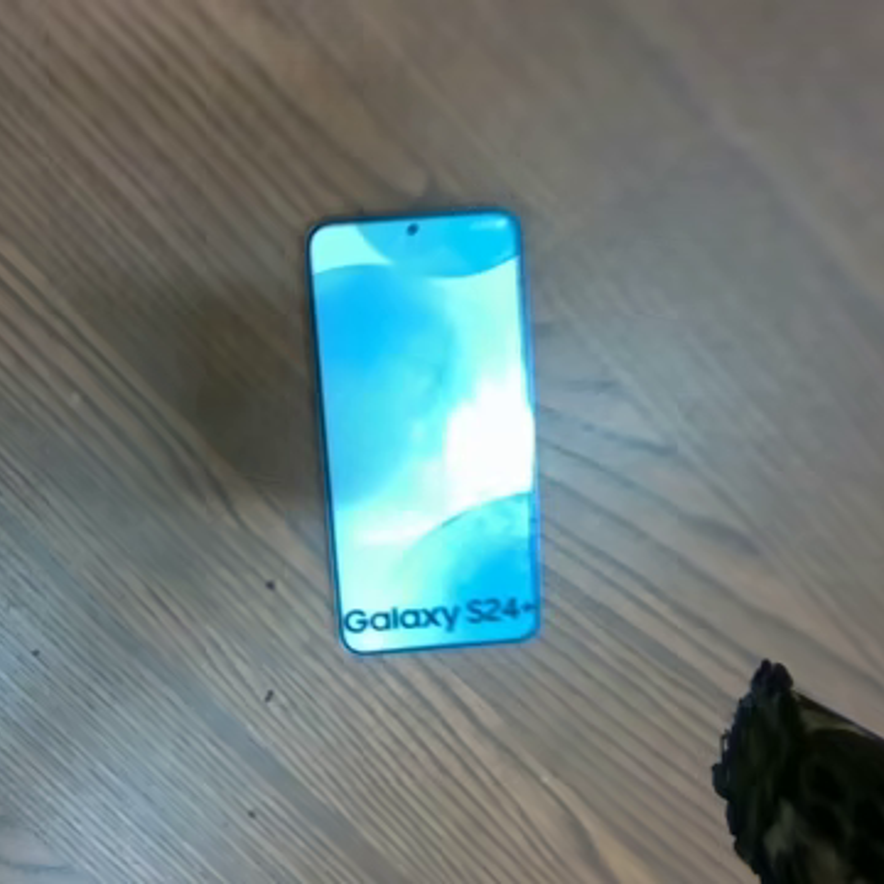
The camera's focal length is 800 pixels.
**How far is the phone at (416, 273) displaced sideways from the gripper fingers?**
right 1.7 centimeters

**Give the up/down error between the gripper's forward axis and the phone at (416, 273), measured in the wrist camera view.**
up 0.3 centimeters

